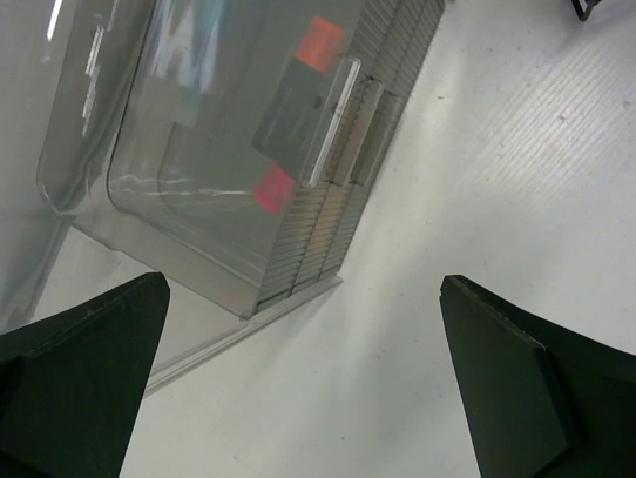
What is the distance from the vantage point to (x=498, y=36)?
13.49 inches

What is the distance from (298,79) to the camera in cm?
33.0

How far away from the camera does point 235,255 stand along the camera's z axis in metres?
0.337

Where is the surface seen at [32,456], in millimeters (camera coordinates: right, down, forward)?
(-51, 39, 83)

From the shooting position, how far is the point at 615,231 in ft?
1.068

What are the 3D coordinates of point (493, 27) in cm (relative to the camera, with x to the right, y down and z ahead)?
(13.4, -16.1, 34.3)

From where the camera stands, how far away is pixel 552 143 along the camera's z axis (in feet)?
1.101

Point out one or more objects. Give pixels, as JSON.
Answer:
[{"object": "clear drawer box", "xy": [248, 119]}]

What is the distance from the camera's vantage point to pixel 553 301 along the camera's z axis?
34.5 centimetres

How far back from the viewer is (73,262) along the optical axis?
1.743ft

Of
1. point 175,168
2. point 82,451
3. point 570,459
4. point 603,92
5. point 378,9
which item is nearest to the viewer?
point 570,459

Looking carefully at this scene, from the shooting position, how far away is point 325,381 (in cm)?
42.3

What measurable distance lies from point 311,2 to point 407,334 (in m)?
0.271

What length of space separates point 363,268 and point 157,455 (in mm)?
323

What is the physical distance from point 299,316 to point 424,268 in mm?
125

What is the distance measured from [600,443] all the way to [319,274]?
0.950 feet

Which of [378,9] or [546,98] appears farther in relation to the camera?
[546,98]

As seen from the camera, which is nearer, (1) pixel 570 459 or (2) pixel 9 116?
(1) pixel 570 459
